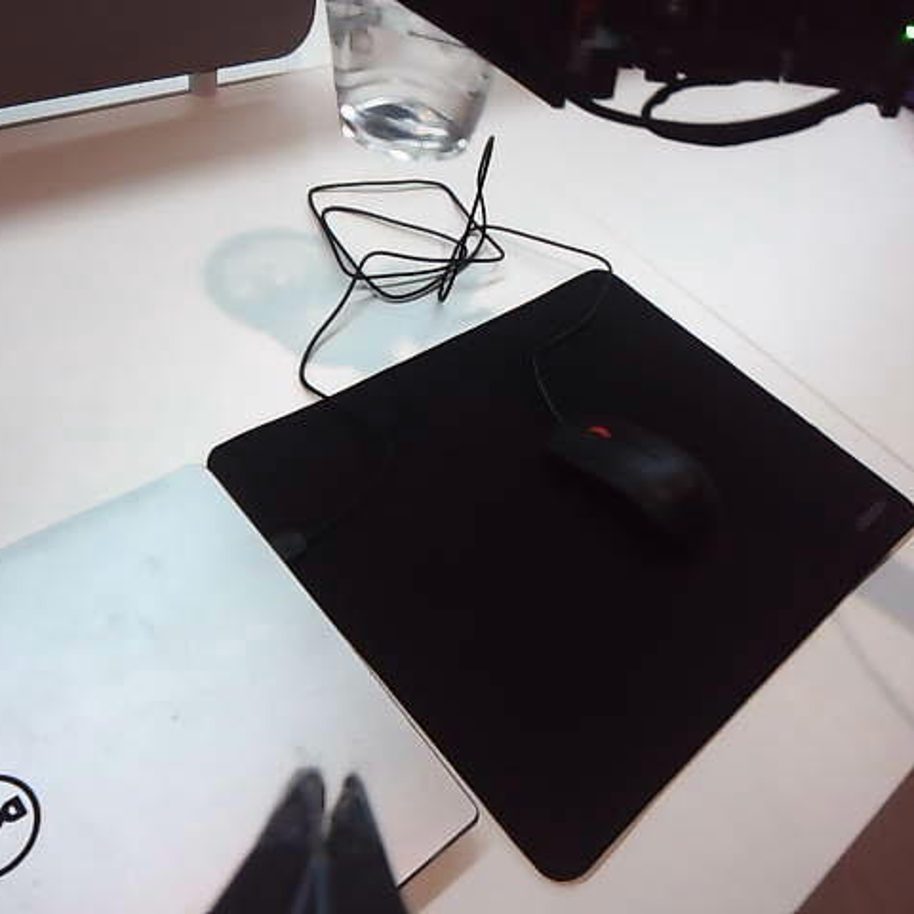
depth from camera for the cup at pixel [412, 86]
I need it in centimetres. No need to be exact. 37 cm
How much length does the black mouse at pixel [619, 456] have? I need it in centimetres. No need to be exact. 10 cm
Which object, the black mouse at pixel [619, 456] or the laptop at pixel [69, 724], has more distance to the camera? the black mouse
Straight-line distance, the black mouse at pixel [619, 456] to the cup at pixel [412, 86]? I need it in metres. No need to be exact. 0.25 m
